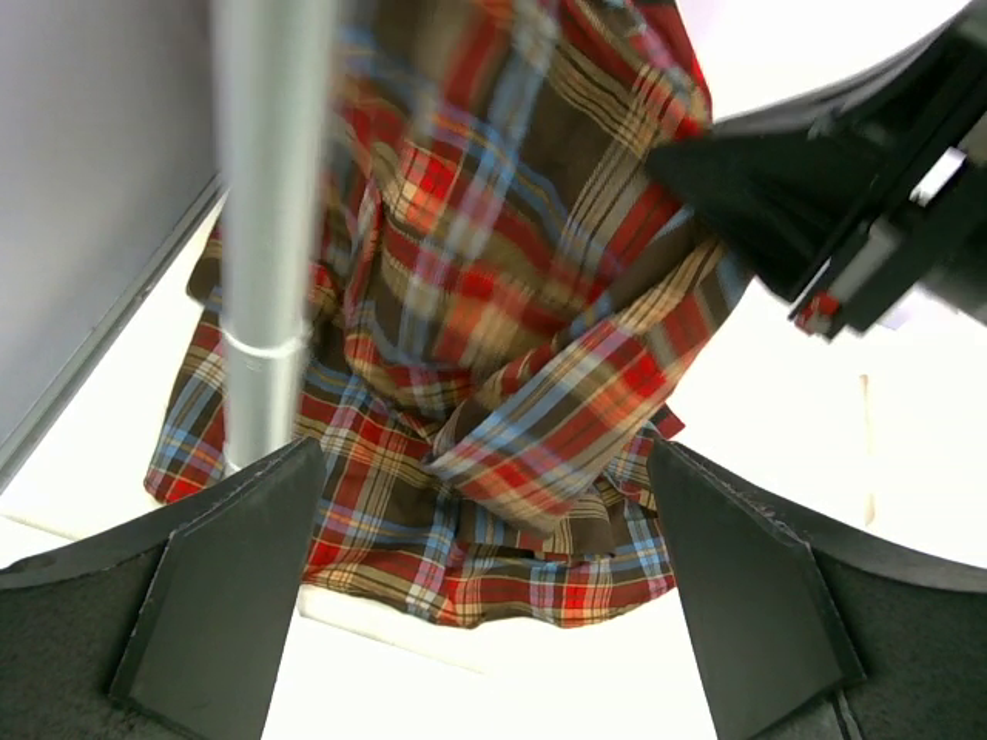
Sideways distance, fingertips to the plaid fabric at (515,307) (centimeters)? Right: 1.2 cm
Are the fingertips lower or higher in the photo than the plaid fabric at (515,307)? Lower
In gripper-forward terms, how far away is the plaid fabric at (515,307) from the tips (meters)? Roughly 0.158 m
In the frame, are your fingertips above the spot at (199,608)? Yes
